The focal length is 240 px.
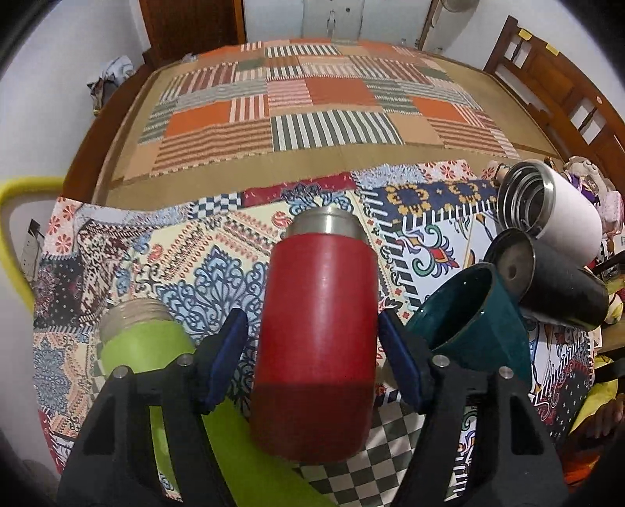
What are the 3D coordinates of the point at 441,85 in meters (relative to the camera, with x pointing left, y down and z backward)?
(-0.494, -0.639, -0.660)

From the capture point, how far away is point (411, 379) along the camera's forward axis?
0.07 m

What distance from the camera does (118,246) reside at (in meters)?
0.27

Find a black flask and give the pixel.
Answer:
[547,280]

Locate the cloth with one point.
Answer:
(176, 253)

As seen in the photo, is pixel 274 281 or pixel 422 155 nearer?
pixel 274 281

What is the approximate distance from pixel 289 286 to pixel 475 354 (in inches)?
3.51

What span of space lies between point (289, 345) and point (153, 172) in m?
0.53

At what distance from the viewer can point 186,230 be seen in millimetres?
176

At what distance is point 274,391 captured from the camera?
0.08 meters

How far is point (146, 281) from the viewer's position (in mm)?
156

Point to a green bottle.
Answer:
(144, 344)

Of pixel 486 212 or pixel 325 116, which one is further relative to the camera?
pixel 325 116

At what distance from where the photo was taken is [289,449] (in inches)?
2.69

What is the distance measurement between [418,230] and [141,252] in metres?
0.23

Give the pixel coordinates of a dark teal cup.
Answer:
(472, 315)

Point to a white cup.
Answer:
[547,207]

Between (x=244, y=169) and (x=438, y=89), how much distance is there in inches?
29.81

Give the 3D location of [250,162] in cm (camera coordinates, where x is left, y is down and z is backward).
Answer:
(12.1, -17.5, -43.9)

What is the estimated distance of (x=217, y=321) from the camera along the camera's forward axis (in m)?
0.15

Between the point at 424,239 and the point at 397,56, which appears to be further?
the point at 397,56

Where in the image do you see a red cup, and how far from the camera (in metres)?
[318,335], 0.086 metres

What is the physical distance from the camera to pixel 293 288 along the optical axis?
0.10 meters
